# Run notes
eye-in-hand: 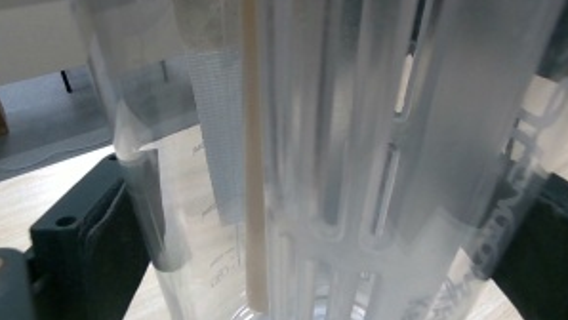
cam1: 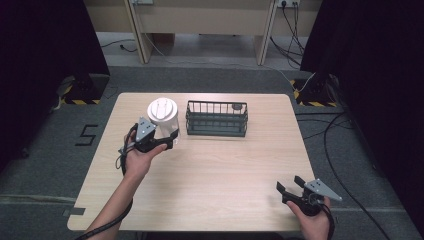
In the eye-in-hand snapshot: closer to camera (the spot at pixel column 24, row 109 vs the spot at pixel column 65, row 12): The spot at pixel column 65, row 12.
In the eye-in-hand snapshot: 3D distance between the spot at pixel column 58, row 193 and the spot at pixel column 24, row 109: 1.8 meters.
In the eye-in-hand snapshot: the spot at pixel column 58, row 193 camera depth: 0.4 meters.
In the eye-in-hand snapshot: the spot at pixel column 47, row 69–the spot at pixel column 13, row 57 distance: 0.1 meters.
